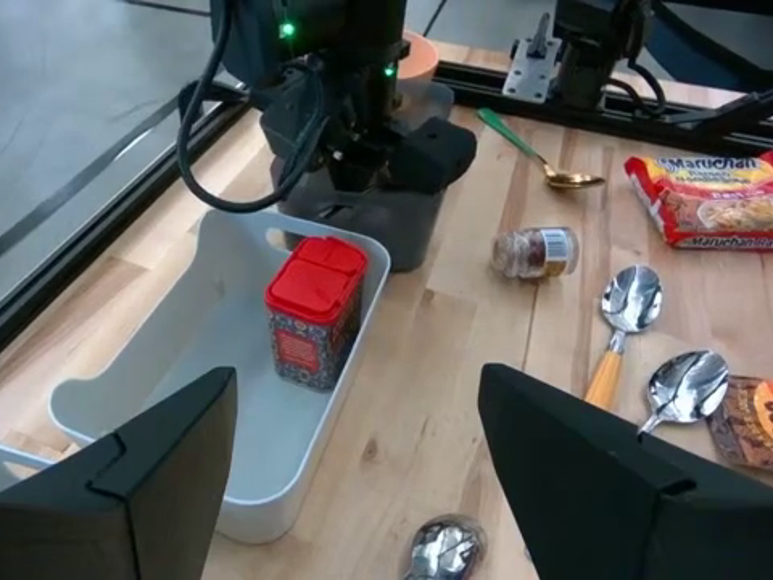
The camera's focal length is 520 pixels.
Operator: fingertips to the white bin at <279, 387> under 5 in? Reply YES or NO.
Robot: NO
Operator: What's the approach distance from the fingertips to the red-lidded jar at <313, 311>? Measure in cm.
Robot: It's 18.5 cm.
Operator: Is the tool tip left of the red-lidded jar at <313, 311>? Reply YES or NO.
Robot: NO
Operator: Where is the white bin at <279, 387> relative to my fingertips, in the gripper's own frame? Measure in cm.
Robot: The fingertips will meet the white bin at <279, 387> after a gripper-frame move of 3.5 cm to the left, 12.9 cm down and 22.4 cm forward.
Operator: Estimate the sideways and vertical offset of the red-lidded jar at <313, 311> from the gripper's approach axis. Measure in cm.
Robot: Move 1.1 cm to the left and 5.7 cm down.
